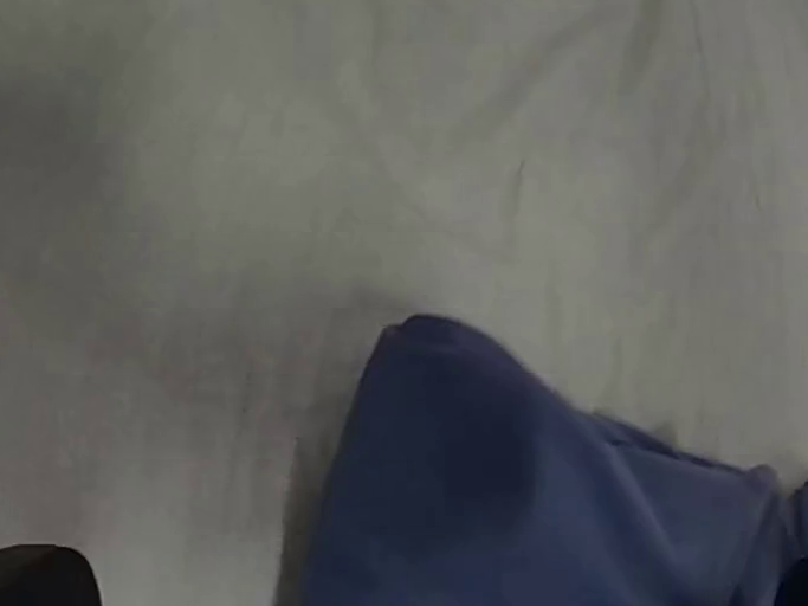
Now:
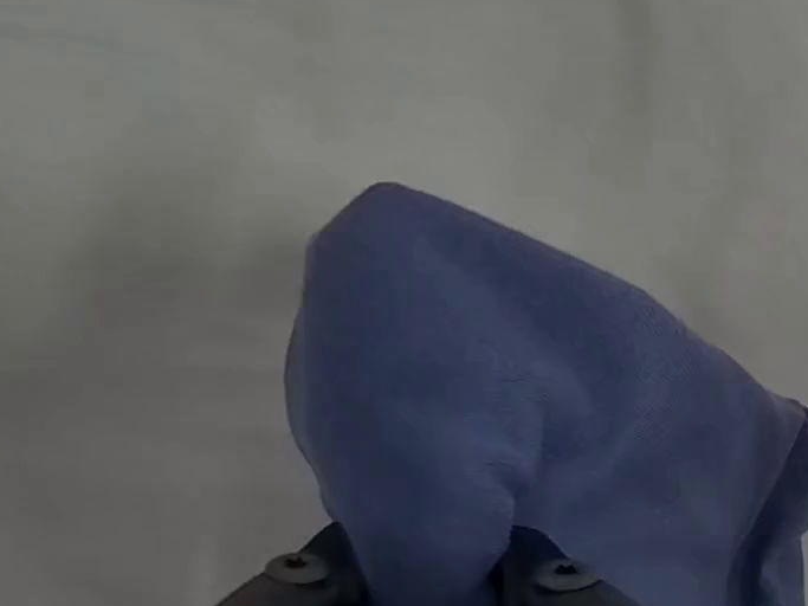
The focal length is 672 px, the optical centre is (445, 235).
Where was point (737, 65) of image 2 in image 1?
[716, 81]
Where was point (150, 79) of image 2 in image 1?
out of view
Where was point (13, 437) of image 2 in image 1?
out of view
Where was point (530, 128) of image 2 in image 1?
[547, 24]
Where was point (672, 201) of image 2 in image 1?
[640, 148]
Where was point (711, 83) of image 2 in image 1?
[693, 81]
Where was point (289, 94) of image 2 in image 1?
out of view
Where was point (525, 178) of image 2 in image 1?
[533, 58]
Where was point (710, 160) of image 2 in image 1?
[677, 136]
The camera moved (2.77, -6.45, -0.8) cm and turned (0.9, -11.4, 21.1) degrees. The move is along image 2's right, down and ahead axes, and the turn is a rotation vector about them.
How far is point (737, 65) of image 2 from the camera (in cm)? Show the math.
Match in image 1: (716, 81)
Lens distortion: too large to triangulate
Depth ≈ 40.2 cm
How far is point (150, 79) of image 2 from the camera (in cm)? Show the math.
Match in image 1: out of view, so can't triangulate
Depth ≈ 22.9 cm
